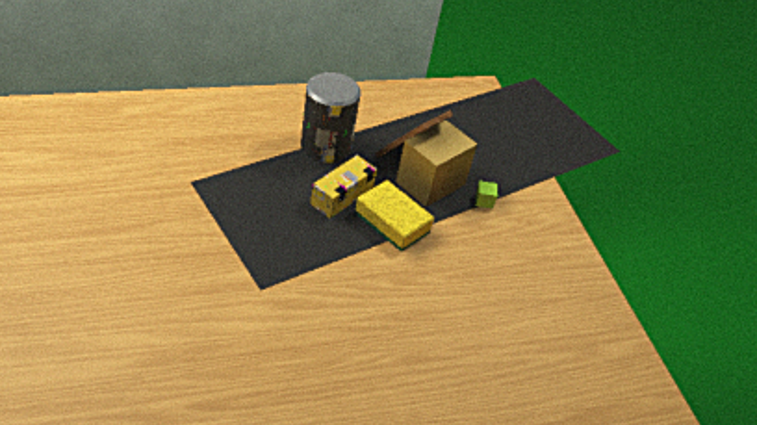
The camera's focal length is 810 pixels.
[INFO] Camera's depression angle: 45 deg
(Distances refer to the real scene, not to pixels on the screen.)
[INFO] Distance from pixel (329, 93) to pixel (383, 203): 0.164 m
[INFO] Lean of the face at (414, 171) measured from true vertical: 0 deg
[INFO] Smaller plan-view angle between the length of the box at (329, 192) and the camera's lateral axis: 50 deg
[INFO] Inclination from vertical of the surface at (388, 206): 89 deg
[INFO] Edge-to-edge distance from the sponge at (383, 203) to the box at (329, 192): 0.014 m
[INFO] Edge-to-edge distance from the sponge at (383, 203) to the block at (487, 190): 0.090 m
